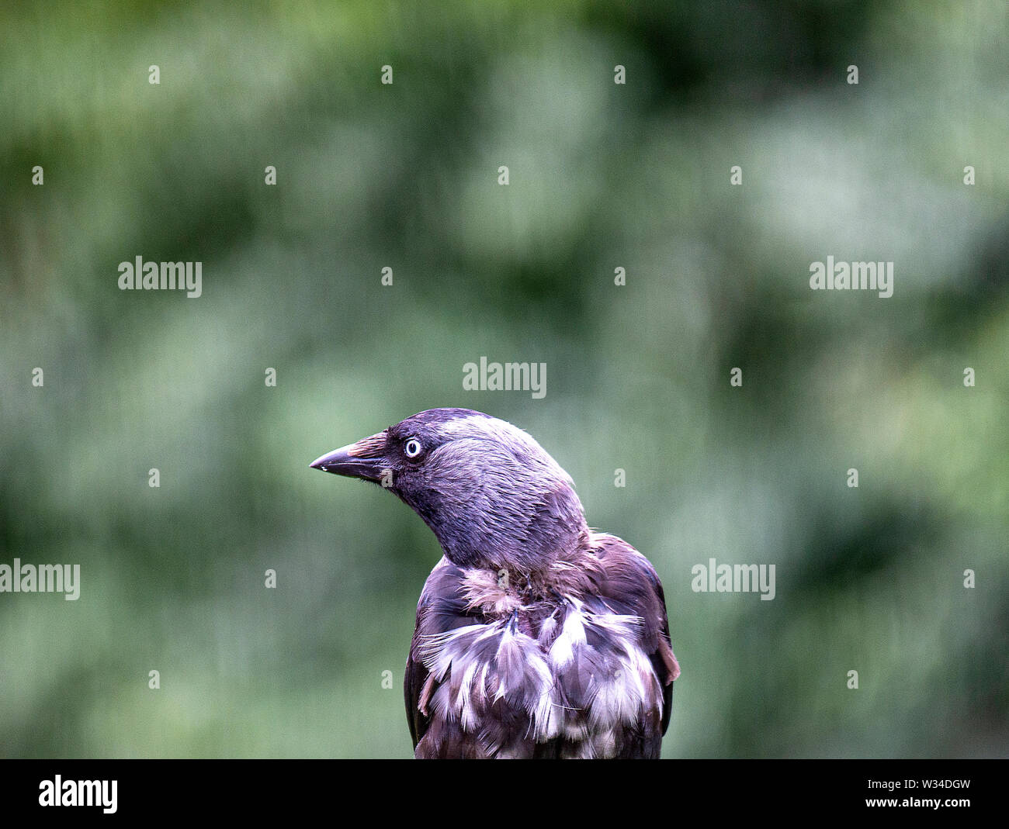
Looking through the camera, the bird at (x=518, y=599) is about 47.6 cm away.
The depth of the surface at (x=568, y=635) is 47.4 cm.
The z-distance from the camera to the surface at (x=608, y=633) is 48.7 cm.
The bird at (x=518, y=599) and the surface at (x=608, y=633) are 3.6 cm apart.
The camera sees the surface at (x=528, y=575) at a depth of 47.1 cm.
